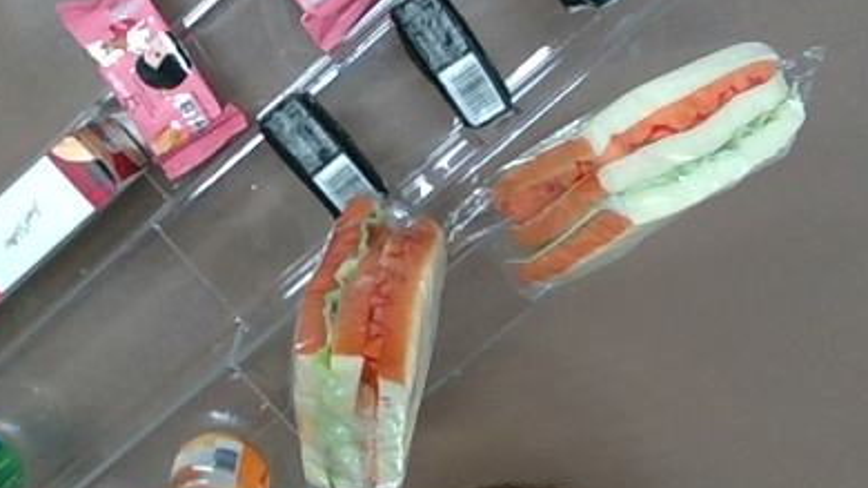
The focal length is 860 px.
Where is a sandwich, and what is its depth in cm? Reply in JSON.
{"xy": [664, 159], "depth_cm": 32.4}
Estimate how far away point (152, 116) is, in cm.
49.9
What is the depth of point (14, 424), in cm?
60.1
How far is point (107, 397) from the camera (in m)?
0.595
